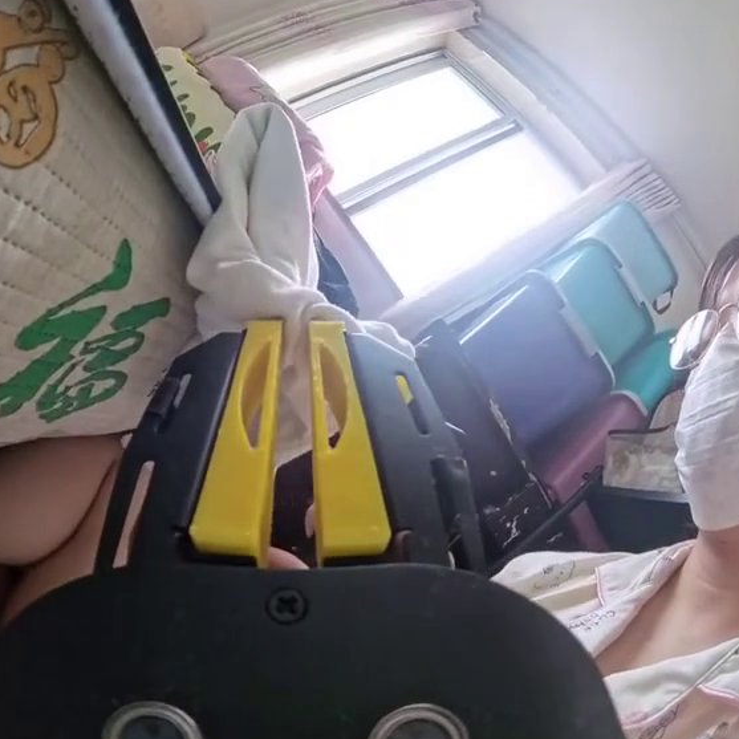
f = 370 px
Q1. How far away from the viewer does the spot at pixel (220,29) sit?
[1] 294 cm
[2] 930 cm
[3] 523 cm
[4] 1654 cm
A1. 1

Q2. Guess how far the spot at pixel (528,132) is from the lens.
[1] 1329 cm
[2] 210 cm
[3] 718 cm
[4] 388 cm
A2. 4

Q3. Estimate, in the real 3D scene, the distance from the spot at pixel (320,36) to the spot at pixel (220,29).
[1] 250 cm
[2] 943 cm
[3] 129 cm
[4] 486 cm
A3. 3

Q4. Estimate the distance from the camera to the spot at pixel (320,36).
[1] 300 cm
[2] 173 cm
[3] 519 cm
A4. 1

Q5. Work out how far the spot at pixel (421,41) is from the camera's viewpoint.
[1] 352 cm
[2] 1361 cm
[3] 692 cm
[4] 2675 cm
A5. 1

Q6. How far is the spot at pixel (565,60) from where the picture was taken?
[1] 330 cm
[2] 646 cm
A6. 1

